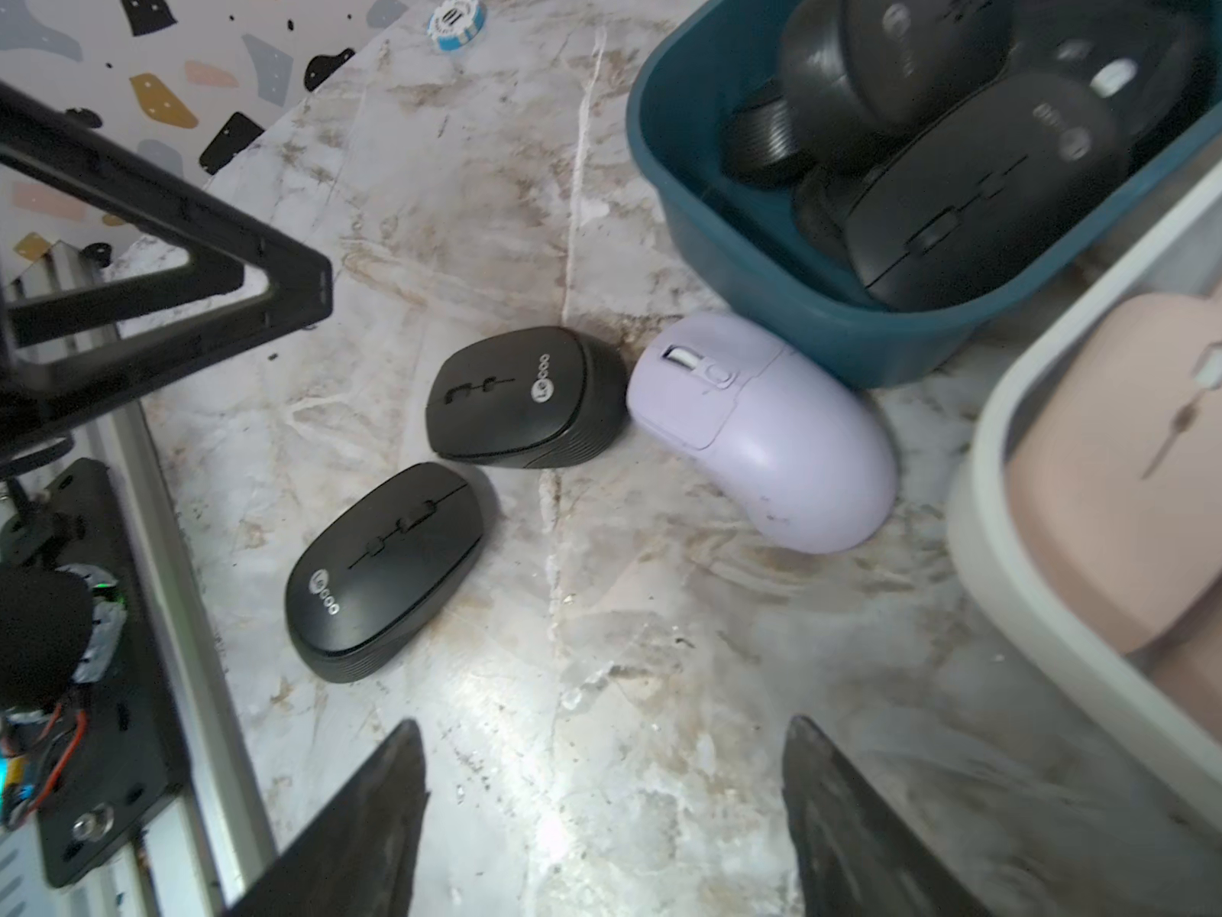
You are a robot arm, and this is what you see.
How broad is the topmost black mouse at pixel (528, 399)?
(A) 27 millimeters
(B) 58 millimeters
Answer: B
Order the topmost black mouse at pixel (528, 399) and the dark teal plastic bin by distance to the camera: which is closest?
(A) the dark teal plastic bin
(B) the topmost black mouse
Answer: A
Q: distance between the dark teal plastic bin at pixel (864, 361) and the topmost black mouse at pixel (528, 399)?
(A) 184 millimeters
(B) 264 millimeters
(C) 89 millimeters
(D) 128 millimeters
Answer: D
